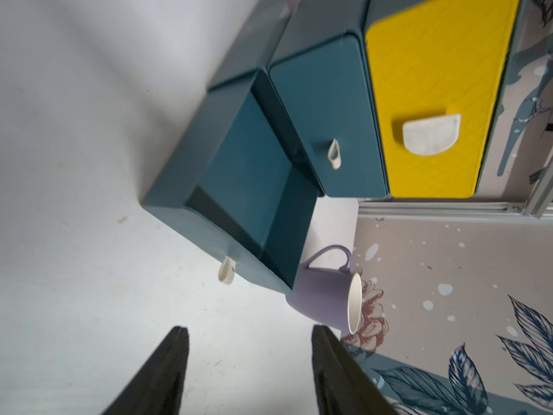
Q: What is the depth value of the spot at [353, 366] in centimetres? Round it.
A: About 8 centimeters
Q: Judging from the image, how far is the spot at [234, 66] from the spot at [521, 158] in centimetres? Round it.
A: About 73 centimeters
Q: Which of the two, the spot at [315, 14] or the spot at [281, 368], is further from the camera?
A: The spot at [281, 368]
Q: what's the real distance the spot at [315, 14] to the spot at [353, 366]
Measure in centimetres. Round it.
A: About 23 centimeters
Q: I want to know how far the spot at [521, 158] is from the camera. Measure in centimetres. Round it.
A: About 62 centimeters
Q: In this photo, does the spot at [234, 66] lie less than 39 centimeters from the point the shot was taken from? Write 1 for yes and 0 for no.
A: 1
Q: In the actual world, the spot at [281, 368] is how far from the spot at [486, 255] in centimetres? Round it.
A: About 65 centimeters
